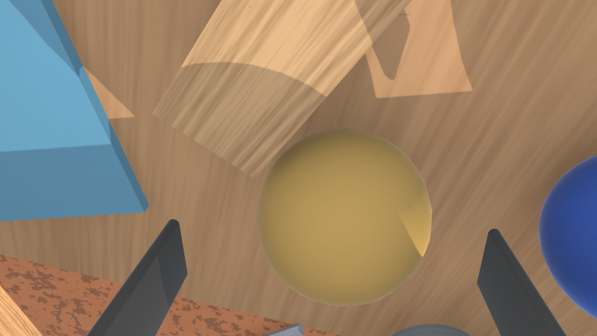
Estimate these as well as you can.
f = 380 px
Q: Give the distance from the end effector fingertips to the block seen at column 280, row 52. Measure in cm. A rough figure will do.
A: 7
Q: How much should the claw move across and up or down to aim at the spot at column 121, row 14? Measure in cm. A rough figure will do. Count right and up as positive.
A: (-6, +7)
